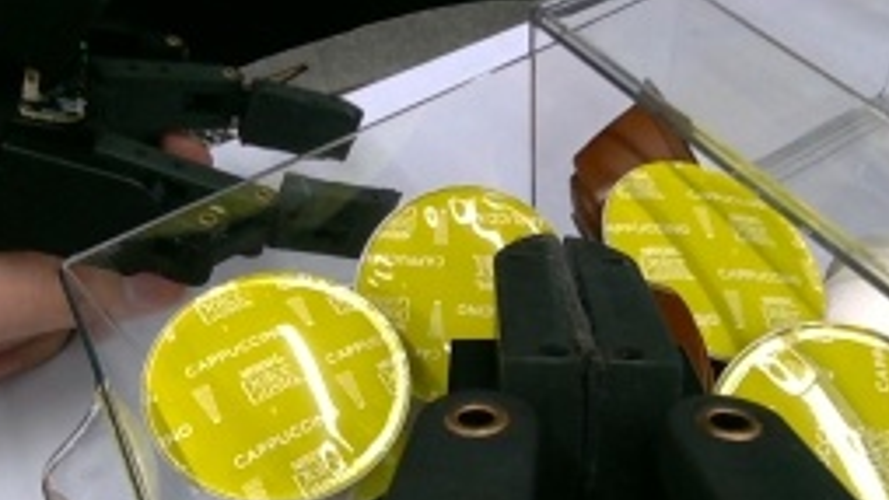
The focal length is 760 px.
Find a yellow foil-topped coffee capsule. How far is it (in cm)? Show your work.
Position in the image: (278, 365)
Edges: (145, 389), (407, 389)
Size in the image = 407 − 145 = 262 px
Real size ≈ 5.1 cm
Depth = focal length × real size / size in the image = 760 × 5.1 / 262 = 14.8 cm
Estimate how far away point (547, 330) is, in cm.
8.9
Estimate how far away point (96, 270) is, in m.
0.154
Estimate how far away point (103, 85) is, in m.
0.213
